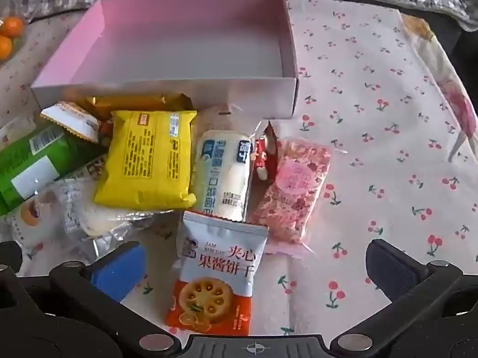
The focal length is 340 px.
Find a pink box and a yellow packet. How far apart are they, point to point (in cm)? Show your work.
Pink box: at (214, 47), depth ~ 37.8 cm
Yellow packet: at (146, 174), depth ~ 19.8 cm
Difference in the image plane ~ 14.1 cm
Depth difference = 37.8 - 19.8 = 18.0 cm
Straight-line distance = sqrt(difference in the image plane**2 + depth difference**2) = sqrt(14.1**2 + 18.0**2) = 22.9 cm
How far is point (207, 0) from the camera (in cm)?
39.9
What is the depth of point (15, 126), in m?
0.289
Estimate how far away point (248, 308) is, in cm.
18.0
